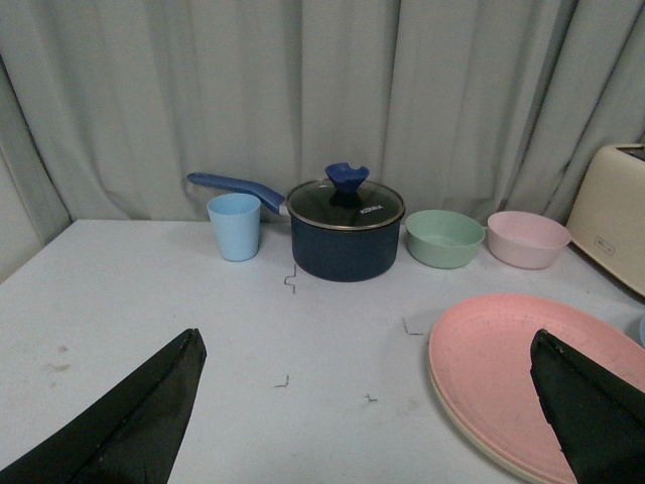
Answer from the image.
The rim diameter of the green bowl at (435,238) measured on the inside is 11.3 cm.
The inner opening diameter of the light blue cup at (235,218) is 6.6 cm.
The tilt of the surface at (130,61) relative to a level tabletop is 86 degrees.
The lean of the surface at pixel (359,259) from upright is 6 degrees.
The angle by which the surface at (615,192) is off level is 88 degrees.
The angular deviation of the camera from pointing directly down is 60 degrees.
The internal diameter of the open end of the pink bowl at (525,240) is 11.5 cm.
